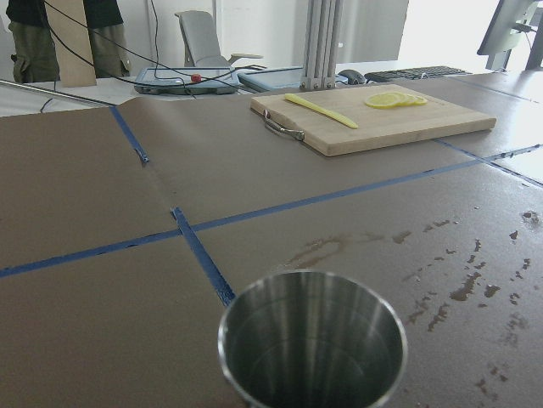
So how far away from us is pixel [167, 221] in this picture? I'd estimate 0.360 m.
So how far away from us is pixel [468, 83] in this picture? I'd estimate 0.937 m.
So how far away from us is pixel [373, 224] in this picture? I'd estimate 0.369 m.
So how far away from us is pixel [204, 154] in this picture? I'd estimate 0.498 m.
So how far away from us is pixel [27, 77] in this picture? I'd estimate 1.422 m.
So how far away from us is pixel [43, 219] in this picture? I'd estimate 0.354 m.
